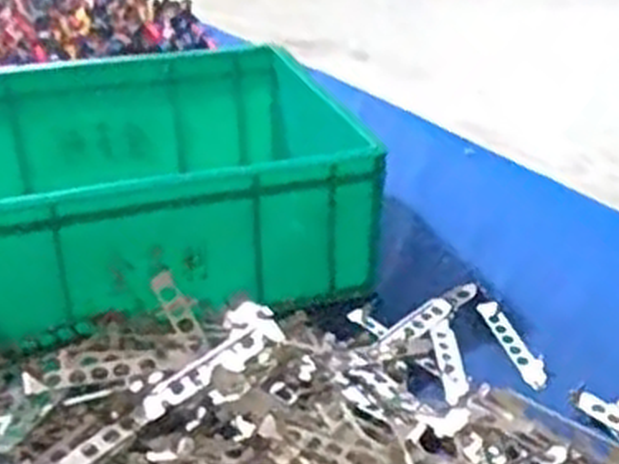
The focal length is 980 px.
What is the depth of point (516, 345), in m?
0.85
